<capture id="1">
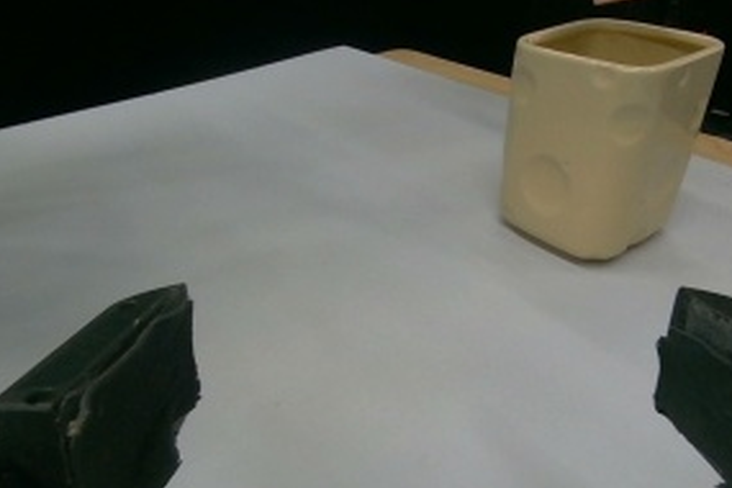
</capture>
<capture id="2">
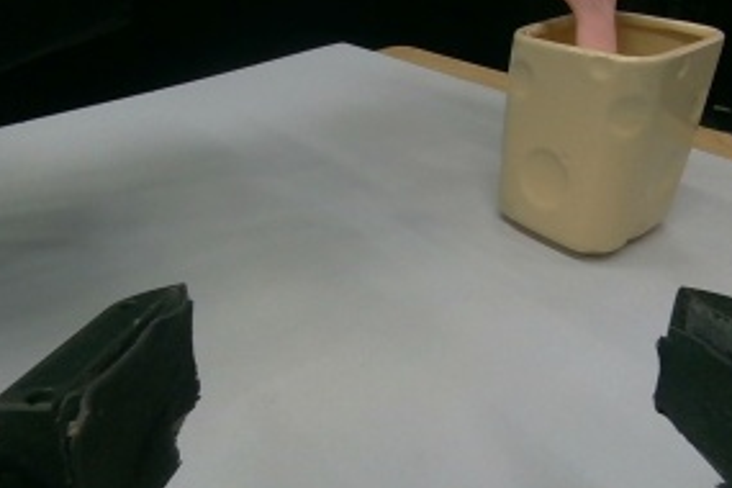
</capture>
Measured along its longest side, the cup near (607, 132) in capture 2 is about 13.7 centimeters.
